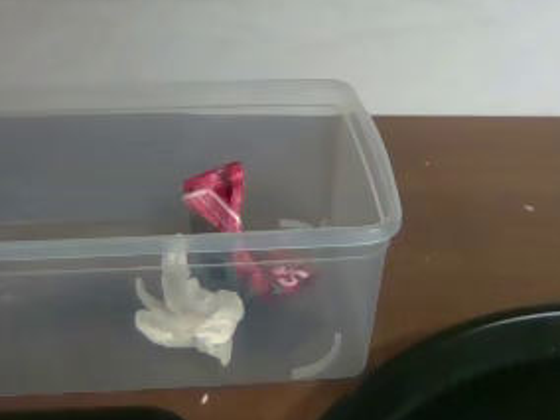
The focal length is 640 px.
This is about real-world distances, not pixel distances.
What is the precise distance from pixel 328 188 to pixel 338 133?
5.1 cm

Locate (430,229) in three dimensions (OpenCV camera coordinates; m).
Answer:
(0.105, 0.014, 0.445)

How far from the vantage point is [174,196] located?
45.1 cm

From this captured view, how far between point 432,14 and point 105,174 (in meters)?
0.320

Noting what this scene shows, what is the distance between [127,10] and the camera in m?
0.566

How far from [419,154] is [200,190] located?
22.0cm

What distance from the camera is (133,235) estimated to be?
1.453 feet

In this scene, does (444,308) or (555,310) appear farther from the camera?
(444,308)

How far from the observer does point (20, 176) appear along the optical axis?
439 mm

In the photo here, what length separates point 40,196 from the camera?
0.446 meters

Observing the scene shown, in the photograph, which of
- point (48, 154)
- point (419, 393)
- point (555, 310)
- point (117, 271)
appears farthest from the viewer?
point (48, 154)

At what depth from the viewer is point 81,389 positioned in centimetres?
31.8

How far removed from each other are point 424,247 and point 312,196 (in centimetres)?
8.6

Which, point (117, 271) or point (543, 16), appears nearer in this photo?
point (117, 271)

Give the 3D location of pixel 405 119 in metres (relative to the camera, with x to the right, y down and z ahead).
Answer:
(0.119, -0.086, 0.603)

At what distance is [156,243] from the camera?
265 millimetres

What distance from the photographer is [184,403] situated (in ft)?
1.040

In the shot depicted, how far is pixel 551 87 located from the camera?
594mm

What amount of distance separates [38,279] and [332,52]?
388mm

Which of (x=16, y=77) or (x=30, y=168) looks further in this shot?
(x=16, y=77)

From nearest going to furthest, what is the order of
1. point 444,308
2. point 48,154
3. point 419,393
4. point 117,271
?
point 117,271, point 419,393, point 444,308, point 48,154

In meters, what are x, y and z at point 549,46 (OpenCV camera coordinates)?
(0.246, -0.150, 0.573)

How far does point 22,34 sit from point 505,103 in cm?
45.2
